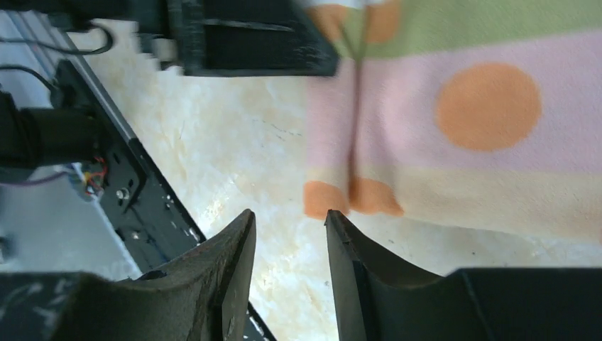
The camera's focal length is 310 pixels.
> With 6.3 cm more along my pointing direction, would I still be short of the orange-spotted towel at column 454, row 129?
no
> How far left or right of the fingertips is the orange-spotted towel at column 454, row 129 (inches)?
3.4 in to the right
